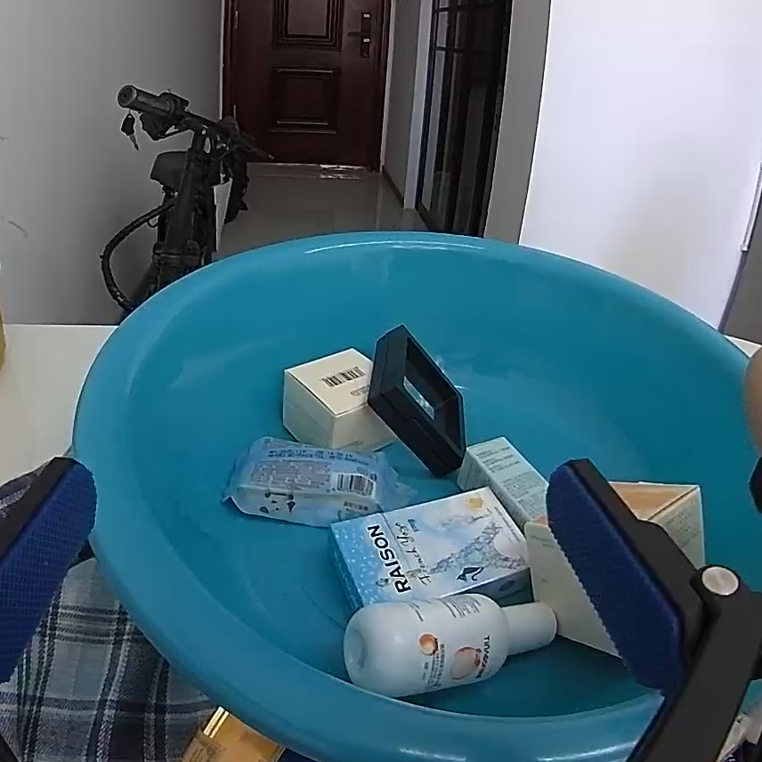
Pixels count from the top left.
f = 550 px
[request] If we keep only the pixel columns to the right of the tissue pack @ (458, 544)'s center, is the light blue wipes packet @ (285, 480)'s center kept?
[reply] no
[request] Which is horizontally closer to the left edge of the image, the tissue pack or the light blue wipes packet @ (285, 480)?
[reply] the light blue wipes packet
